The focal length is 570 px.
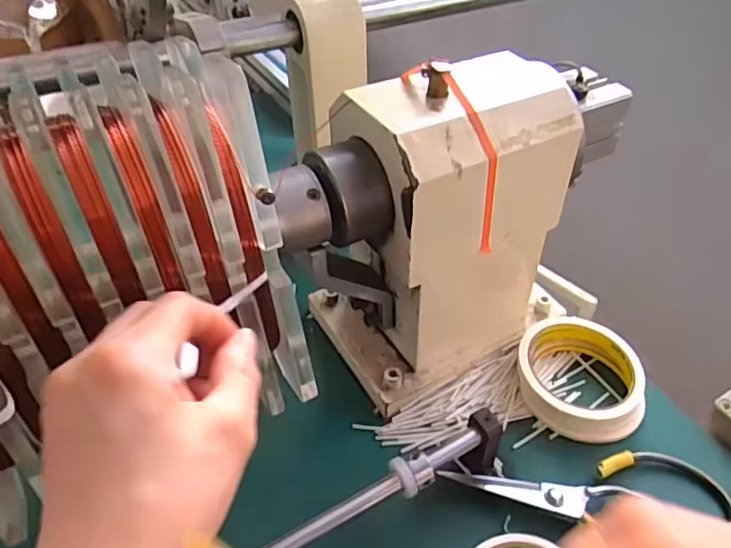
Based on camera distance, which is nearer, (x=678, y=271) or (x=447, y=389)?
(x=447, y=389)

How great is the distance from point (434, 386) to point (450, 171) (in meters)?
0.179

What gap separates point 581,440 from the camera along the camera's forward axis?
395 millimetres

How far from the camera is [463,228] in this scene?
357 mm

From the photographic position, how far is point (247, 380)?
233 millimetres

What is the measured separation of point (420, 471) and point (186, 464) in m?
0.171

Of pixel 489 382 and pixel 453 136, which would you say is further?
pixel 489 382

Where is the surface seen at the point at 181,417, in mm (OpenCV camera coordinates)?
(-63, 49, 200)

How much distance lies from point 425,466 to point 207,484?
16.6 cm

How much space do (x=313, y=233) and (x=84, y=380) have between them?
160 millimetres

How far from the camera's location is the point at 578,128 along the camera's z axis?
35.2 centimetres

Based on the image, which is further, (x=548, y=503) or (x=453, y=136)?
(x=548, y=503)

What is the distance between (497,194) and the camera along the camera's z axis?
34.8cm

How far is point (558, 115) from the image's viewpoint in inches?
13.66

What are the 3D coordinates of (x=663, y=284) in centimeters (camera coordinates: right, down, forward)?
(66.0, 2.4, 120.8)

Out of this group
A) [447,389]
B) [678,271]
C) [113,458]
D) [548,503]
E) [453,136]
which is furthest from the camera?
[678,271]

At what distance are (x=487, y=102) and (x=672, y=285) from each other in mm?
1049

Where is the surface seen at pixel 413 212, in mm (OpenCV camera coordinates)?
(28, -35, 320)

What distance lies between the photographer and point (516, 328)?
460mm

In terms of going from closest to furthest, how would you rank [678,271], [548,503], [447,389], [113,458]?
[113,458] → [548,503] → [447,389] → [678,271]

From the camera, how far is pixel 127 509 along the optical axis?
184 millimetres

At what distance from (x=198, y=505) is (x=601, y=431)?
296 millimetres

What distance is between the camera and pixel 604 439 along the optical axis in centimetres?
38.9
